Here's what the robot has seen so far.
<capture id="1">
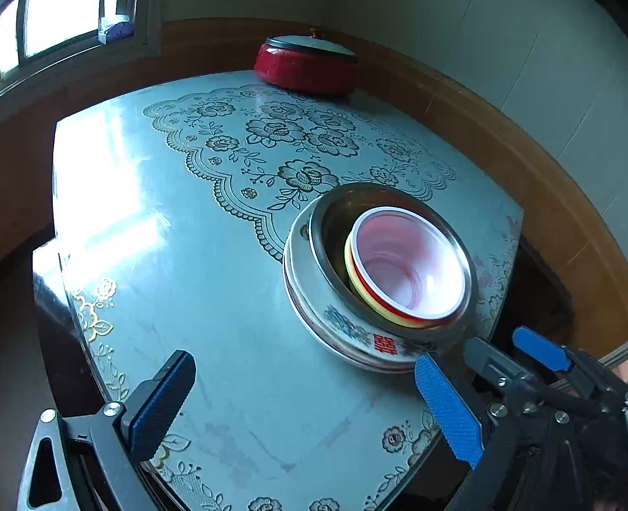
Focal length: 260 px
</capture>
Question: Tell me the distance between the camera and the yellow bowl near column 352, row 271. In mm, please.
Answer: 199 mm

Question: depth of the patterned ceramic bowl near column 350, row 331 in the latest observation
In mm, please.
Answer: 192 mm

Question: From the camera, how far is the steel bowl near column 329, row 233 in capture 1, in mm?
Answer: 225 mm

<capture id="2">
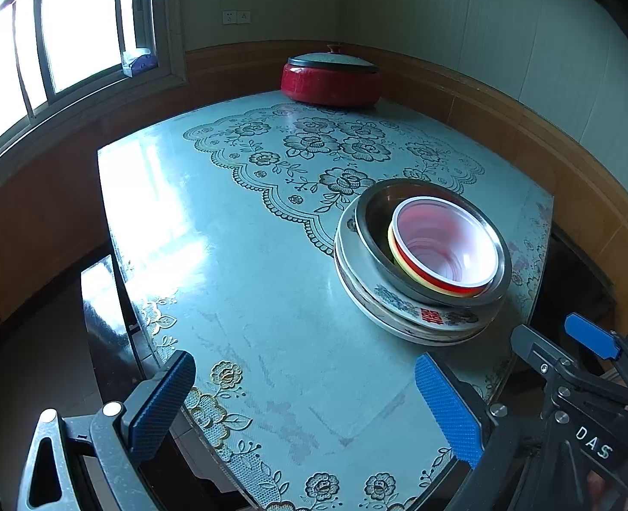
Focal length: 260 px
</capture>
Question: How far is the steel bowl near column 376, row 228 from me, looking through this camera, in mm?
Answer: 252 mm

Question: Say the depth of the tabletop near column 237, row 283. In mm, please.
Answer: 272 mm

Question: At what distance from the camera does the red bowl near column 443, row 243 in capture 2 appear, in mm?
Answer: 276 mm

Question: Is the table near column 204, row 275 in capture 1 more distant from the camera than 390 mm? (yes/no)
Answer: No

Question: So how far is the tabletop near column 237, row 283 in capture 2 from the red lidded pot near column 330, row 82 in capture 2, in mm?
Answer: 649 mm

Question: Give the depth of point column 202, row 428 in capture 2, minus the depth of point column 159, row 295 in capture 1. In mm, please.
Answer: -48 mm

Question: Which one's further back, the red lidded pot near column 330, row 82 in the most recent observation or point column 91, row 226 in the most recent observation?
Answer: Point column 91, row 226 in the most recent observation

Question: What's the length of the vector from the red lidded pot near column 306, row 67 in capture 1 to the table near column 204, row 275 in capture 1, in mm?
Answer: 628 mm

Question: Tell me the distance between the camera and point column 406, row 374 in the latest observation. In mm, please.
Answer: 218 mm

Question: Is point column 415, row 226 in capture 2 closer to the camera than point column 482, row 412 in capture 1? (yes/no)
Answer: No

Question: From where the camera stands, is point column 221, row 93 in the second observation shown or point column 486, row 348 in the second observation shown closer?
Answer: Point column 486, row 348 in the second observation shown

